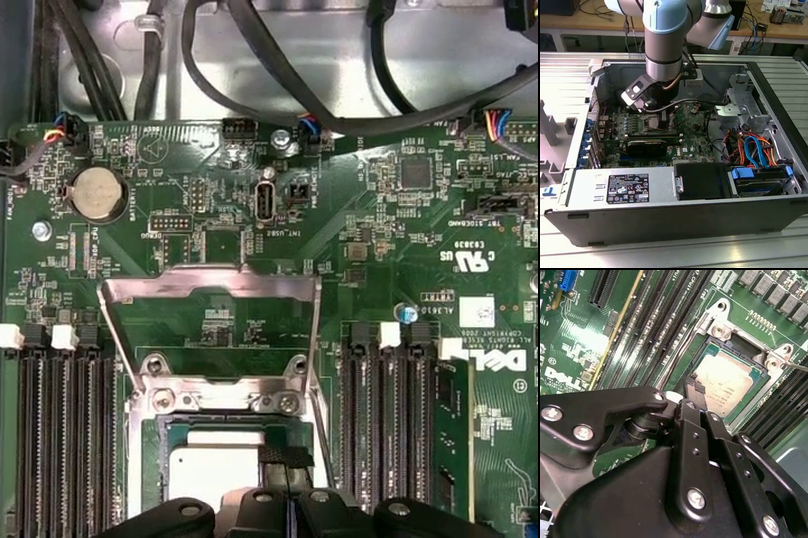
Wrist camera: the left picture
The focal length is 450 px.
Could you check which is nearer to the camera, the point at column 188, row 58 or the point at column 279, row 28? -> The point at column 188, row 58.
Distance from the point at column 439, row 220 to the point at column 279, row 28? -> Approx. 10.5 cm.
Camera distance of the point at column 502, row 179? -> Approx. 17.3 cm.
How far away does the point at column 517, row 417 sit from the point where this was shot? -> Approx. 16.8 cm.
